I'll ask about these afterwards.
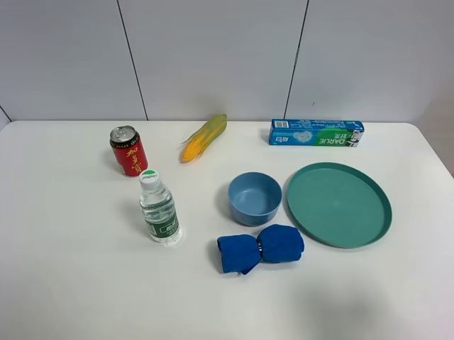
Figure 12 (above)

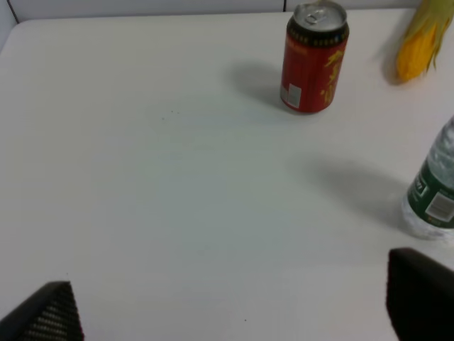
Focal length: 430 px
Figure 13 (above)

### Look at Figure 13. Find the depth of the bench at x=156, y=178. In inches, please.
about 17.3 in

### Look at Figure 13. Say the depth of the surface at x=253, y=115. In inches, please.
about 19.7 in

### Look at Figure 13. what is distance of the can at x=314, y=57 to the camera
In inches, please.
about 17.1 in

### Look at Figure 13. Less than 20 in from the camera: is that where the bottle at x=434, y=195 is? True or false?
true

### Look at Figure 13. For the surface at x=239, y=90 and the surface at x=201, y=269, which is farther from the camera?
the surface at x=239, y=90

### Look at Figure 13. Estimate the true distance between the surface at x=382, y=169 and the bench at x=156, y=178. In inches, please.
about 9.2 in

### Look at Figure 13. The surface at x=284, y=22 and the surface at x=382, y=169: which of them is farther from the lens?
the surface at x=284, y=22

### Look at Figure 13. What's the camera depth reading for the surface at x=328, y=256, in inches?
about 15.2 in

